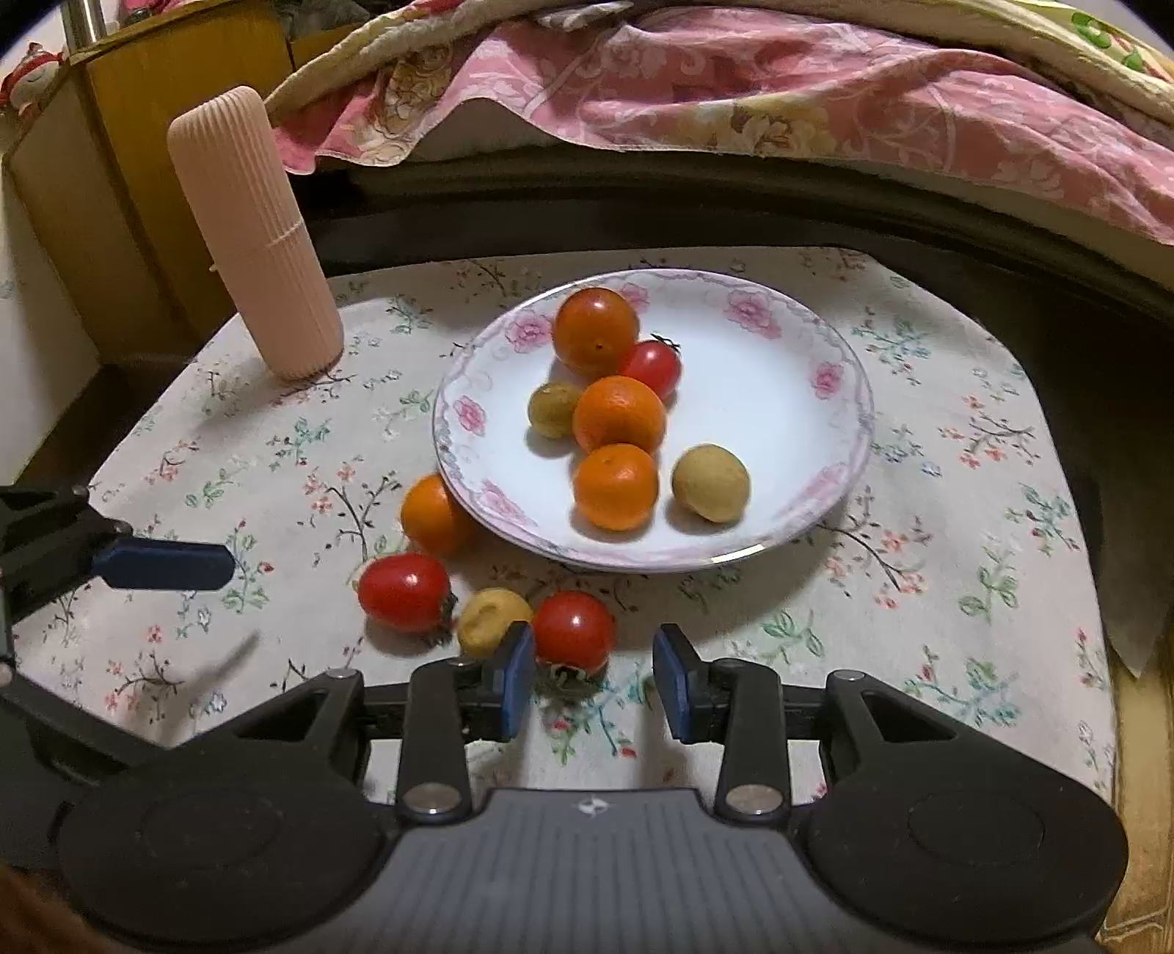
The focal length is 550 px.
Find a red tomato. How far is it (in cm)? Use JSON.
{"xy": [405, 591], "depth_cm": 18.2}
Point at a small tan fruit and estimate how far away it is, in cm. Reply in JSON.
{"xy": [711, 481], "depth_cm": 18.9}
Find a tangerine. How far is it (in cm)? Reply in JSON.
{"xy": [617, 485], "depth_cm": 19.1}
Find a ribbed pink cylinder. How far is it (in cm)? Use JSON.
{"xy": [221, 147], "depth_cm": 18.1}
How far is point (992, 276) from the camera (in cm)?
24.6
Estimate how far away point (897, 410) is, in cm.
23.0
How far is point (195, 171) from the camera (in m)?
0.184
